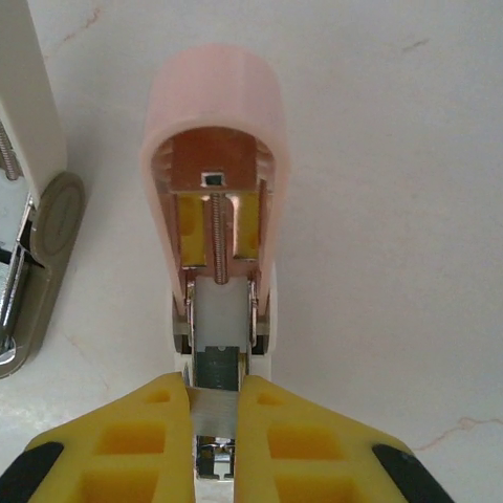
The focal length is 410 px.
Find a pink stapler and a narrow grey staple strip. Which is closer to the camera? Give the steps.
Pink stapler: at (213, 137), depth ≈ 6.3 cm
Narrow grey staple strip: at (214, 413), depth ≈ 8.9 cm
Depths: 6.3 < 8.9
Answer: pink stapler
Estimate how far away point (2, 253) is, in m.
0.11
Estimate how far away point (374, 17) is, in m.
0.12
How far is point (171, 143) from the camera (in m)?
0.06
